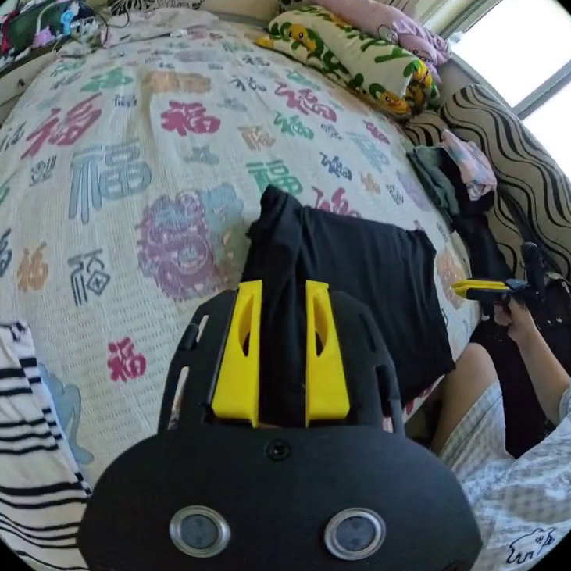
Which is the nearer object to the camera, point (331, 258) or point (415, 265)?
point (331, 258)

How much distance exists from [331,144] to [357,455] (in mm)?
587

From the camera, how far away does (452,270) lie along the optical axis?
535 mm

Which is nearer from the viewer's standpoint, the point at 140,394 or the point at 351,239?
the point at 140,394

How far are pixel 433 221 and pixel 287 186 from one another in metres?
0.512

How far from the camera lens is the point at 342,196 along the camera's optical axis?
41.5 centimetres

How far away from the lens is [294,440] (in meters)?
0.049

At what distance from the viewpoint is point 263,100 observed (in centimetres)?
43.9

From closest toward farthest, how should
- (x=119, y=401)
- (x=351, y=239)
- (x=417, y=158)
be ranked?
(x=119, y=401), (x=351, y=239), (x=417, y=158)

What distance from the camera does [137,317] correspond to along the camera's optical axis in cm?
22.0

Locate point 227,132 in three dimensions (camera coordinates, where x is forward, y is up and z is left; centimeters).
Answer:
(36.0, 30.1, 11.4)

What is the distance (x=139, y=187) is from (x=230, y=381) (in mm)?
331

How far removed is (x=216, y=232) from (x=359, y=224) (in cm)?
23.7

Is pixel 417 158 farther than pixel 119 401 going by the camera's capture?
Yes

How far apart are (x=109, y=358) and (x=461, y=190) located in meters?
1.007

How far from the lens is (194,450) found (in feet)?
0.149

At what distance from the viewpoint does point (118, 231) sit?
0.775 feet

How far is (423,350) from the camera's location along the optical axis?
36.4 cm

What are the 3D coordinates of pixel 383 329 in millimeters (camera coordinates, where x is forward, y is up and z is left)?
(339, -73, -163)

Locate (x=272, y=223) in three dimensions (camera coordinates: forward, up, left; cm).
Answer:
(27.8, 8.1, 1.7)

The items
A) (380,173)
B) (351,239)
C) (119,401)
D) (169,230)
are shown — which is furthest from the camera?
(380,173)

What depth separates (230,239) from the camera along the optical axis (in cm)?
29.5

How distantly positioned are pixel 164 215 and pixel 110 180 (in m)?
0.119
